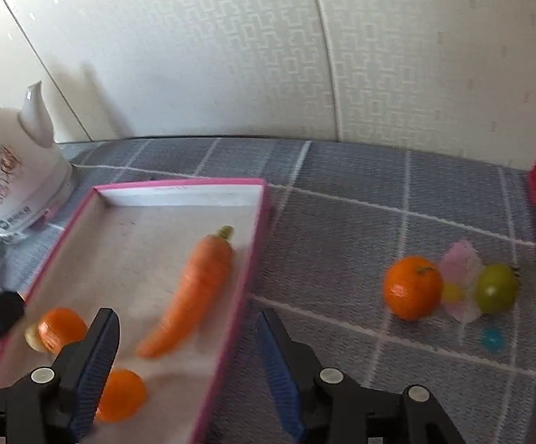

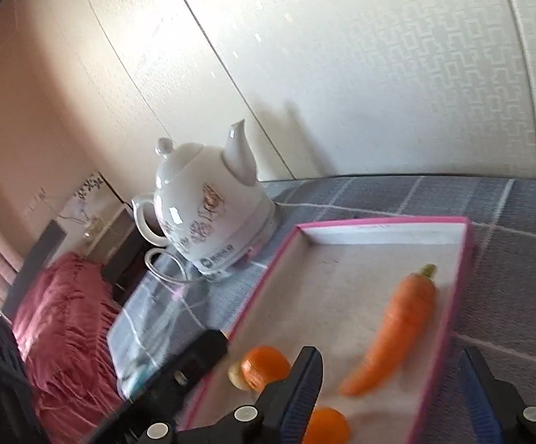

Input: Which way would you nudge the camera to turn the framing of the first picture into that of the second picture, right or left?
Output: Left.
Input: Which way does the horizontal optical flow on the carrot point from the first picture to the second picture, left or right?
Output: Right.
